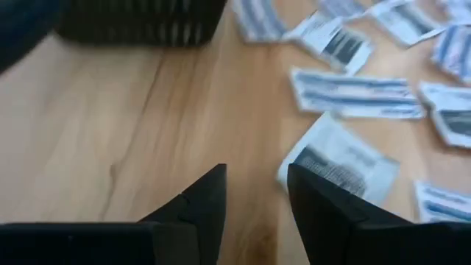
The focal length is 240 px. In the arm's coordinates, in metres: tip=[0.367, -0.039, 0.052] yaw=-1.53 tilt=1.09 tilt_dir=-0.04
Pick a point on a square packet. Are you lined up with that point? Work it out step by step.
Square packet: pixel (338, 158)
Spot straight below the gripper: (255, 185)
Error right in the image ≈ 0.046 m
Error up in the image ≈ 0.017 m
Image right, in the arm's axes = (cos(yaw), sin(yaw)) = (cos(-1.53), sin(-1.53)) = (0.041, -0.999)
Image up, in the arm's axes = (-sin(yaw), cos(yaw)) = (0.999, 0.041)
Move = error right · image right + error up · image up = 0.046 · (0.041, -0.999) + 0.017 · (0.999, 0.041) = (0.019, -0.045) m
Goal = tip + move = (0.367, -0.039) + (0.019, -0.045) = (0.386, -0.084) m
Distance to move = √(0.019² + (-0.045)²) = 0.049 m
Lined up (within 0.02 m)? 0.049 ≥ 0.02, so no
